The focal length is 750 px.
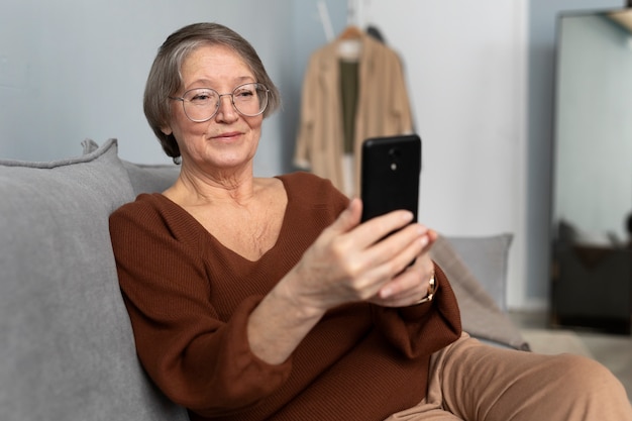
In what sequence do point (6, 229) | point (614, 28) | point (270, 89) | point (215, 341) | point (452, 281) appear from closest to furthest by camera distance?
point (6, 229) → point (215, 341) → point (270, 89) → point (452, 281) → point (614, 28)

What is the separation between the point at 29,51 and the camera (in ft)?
4.99

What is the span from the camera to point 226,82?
1.38 meters

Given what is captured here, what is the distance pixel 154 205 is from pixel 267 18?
2.74 meters

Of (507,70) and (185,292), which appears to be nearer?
(185,292)

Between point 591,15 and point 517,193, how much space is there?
3.48ft

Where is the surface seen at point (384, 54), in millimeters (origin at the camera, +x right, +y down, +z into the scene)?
(357, -820, 3947)

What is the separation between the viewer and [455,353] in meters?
1.38

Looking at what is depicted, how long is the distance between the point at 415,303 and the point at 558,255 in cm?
285

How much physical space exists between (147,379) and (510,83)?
139 inches

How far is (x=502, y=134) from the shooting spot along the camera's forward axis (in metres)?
4.26

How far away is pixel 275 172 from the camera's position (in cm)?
413

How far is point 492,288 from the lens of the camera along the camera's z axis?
2301mm

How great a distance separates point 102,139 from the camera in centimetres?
187

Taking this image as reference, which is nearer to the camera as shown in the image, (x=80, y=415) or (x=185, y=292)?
(x=80, y=415)

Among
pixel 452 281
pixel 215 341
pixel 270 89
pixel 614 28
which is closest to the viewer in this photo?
pixel 215 341

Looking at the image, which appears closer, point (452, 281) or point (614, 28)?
point (452, 281)

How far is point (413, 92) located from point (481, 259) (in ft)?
7.27

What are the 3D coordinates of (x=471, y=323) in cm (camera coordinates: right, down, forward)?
(40, 29, 193)

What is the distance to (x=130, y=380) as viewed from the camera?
1026mm

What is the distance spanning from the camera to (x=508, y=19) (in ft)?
13.8

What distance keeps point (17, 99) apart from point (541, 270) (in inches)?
135

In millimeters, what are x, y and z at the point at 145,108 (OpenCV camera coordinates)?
(-332, -199, 1469)
